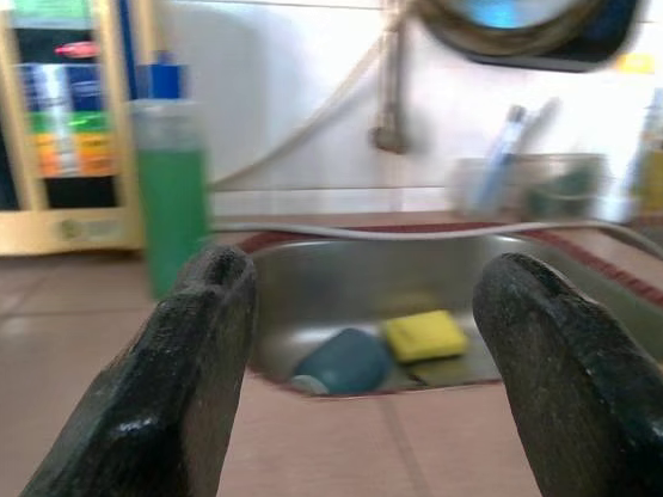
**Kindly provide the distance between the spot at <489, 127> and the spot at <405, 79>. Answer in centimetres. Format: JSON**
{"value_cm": 14.5}

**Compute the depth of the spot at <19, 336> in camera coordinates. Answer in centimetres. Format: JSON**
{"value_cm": 36.6}

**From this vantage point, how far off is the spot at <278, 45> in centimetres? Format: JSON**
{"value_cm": 60.1}

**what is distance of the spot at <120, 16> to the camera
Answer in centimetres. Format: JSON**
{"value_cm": 40.4}

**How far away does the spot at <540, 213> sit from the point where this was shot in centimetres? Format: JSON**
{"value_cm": 63.8}

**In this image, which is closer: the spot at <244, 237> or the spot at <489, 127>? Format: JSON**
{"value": "spot at <244, 237>"}

